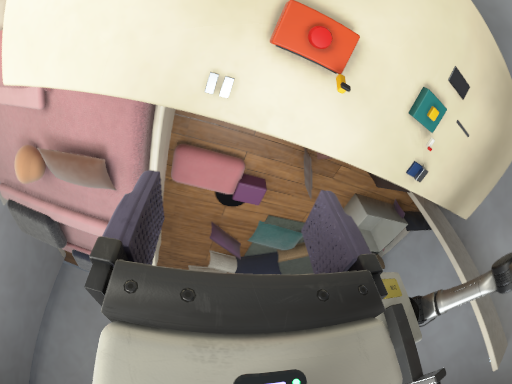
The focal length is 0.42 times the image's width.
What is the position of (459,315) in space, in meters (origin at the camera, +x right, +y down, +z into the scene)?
(2.097, 1.272, 1.219)

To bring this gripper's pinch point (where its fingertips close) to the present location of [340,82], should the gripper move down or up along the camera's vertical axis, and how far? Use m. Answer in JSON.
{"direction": "up", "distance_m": 0.166}

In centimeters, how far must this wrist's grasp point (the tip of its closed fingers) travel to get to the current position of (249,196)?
147.6

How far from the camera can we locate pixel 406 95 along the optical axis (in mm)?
325

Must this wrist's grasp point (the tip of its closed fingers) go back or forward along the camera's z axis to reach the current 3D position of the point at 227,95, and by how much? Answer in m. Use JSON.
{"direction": "forward", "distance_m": 0.195}

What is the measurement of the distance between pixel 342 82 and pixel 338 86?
1.2 cm

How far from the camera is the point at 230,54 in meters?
0.283

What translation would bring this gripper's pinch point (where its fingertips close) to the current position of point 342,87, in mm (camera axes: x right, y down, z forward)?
(130, -153, 126)

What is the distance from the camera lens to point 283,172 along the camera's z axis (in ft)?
5.415

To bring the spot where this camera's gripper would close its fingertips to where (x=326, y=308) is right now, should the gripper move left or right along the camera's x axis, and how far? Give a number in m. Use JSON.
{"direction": "right", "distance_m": 0.033}

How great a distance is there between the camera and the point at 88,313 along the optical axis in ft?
7.522

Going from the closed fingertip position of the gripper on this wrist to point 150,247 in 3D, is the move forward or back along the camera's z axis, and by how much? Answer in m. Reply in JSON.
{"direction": "back", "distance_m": 0.030}

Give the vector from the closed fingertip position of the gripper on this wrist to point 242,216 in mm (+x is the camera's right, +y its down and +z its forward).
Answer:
(-113, 216, 1822)

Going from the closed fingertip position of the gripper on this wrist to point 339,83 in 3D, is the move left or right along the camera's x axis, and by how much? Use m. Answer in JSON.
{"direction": "right", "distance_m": 0.131}

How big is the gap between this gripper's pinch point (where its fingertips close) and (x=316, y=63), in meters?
0.265

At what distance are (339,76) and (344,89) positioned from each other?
0.029 m

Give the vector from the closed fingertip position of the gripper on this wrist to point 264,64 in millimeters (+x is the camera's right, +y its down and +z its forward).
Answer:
(24, -209, 166)

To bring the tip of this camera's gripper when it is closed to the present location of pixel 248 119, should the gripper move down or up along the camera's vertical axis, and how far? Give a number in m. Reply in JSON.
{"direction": "up", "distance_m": 0.134}

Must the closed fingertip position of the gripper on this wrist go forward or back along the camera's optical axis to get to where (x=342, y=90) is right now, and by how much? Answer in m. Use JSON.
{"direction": "forward", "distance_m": 0.135}
